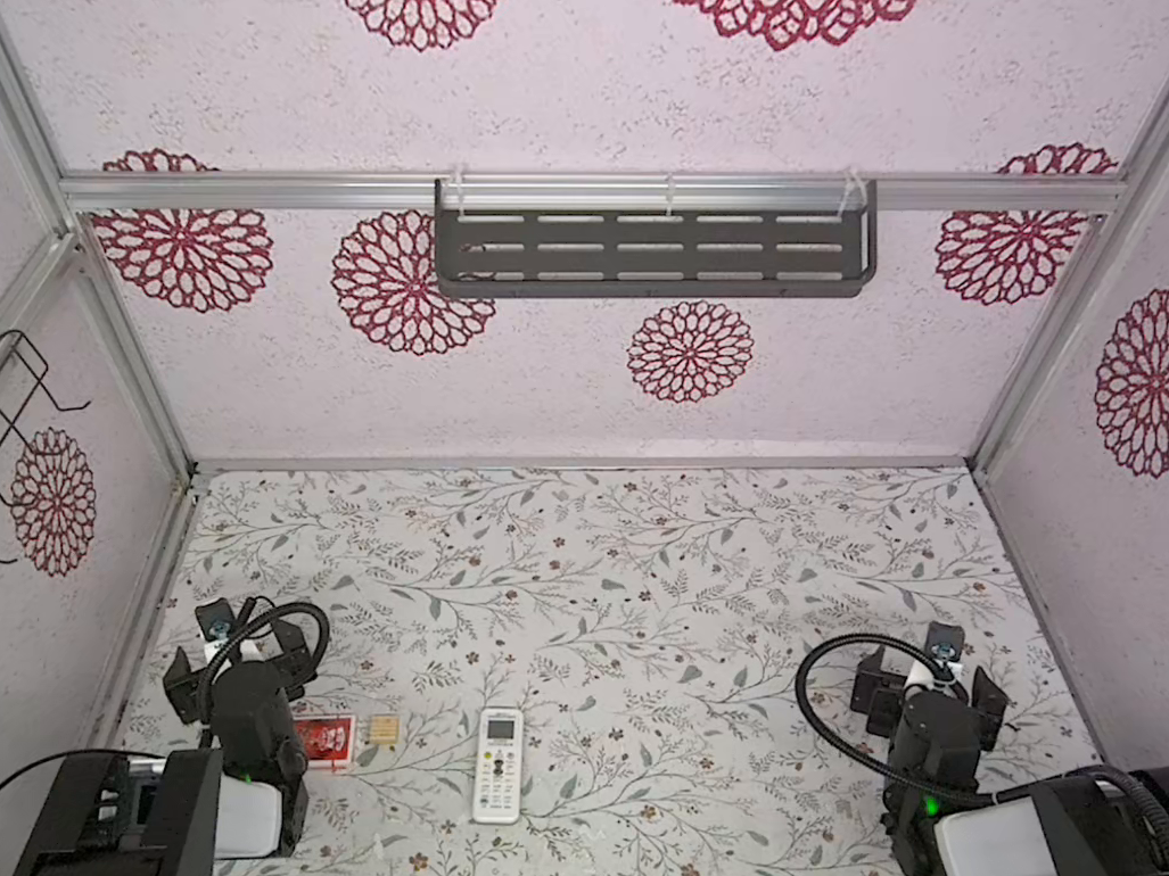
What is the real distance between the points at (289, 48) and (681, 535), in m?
0.72
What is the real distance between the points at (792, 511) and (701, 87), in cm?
55.5
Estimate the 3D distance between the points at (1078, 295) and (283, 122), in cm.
95.5
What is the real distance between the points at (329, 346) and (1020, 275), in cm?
88.7
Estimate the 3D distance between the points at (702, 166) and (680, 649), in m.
0.56
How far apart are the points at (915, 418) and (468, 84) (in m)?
0.77
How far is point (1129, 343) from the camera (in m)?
0.98
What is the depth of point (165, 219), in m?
0.98
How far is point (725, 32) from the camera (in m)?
0.84
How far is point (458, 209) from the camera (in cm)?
94.8
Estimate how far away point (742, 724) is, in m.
0.97
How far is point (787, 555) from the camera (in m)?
1.13
